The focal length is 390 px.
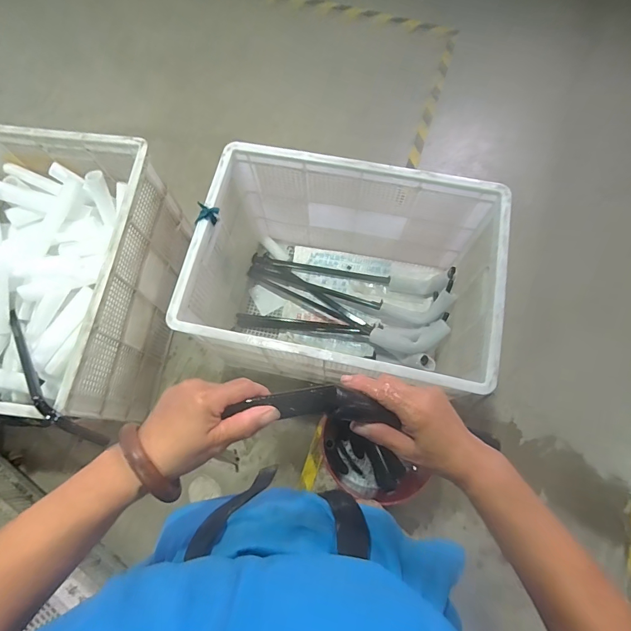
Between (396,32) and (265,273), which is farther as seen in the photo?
(396,32)

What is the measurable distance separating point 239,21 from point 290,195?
1418 millimetres

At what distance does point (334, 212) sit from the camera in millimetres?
1379

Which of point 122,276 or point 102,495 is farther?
point 122,276

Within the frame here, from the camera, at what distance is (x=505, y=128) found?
1.856 metres

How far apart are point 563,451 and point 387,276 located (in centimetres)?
87.0

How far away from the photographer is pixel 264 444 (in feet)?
4.477

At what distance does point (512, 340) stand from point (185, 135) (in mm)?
1782

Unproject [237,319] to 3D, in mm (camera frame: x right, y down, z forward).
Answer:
(-298, 14, 1502)

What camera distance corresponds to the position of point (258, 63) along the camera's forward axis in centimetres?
199.8

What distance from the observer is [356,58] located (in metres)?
1.986

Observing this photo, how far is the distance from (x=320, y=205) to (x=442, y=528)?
116.3 centimetres

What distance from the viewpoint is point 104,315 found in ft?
3.783

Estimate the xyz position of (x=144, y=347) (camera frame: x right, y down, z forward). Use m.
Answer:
(-0.587, 0.110, 1.344)

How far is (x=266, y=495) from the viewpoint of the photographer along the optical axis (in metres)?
0.464

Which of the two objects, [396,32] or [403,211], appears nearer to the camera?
[403,211]

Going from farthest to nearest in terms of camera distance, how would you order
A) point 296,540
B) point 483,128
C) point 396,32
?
point 396,32 > point 483,128 > point 296,540

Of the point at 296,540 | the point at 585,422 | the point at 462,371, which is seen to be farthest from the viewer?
the point at 585,422

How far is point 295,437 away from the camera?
1.377m

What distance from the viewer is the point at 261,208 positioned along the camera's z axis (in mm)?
1449

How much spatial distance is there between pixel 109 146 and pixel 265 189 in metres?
0.488

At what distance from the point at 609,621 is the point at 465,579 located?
3.638 feet

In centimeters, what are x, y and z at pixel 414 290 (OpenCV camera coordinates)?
(37.0, -9.2, 146.1)
